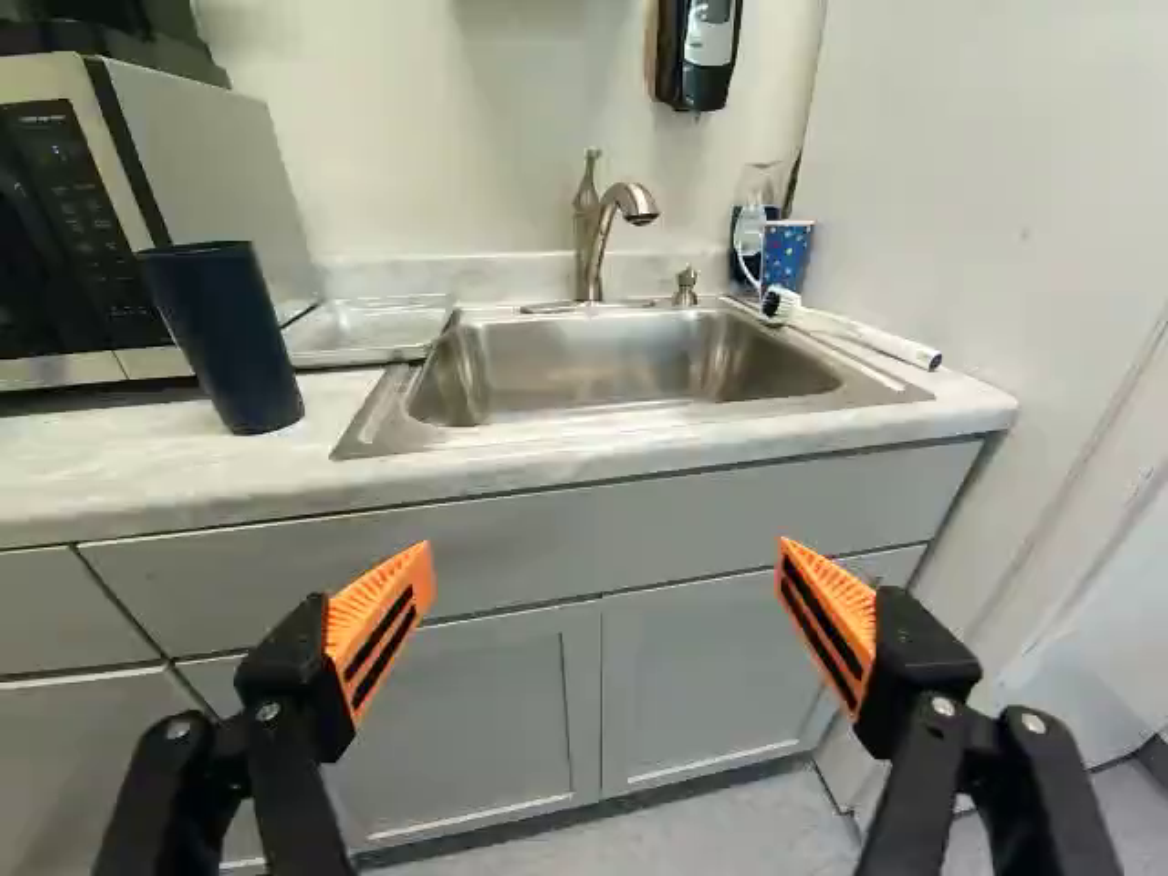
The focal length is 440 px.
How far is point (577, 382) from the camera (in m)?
0.845
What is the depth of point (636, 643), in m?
0.566
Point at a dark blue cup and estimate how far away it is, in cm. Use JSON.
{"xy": [208, 287], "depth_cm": 35.5}
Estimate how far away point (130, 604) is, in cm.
39.5
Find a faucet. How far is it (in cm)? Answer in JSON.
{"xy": [630, 199], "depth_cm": 59.6}
